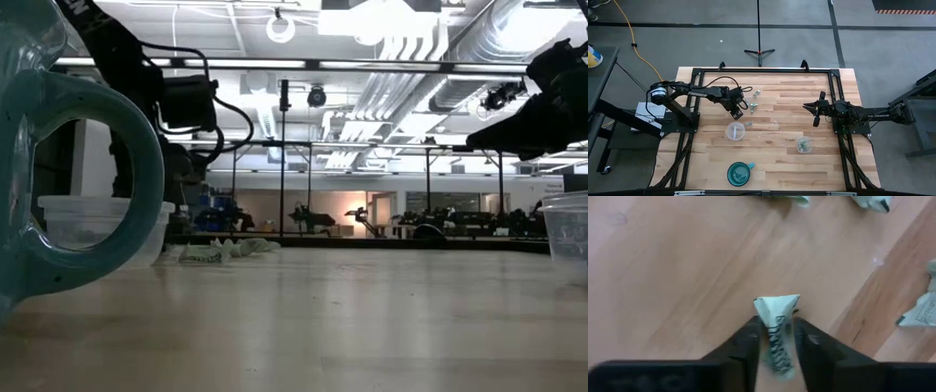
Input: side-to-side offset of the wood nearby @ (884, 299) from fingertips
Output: In the left-right direction, the wood nearby @ (884, 299) is displaced from the claw by 7.3 cm to the right.
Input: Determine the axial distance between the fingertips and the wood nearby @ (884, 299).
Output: Only counting the approach direction, the wood nearby @ (884, 299) is forward of the fingertip plane by 1.6 cm.
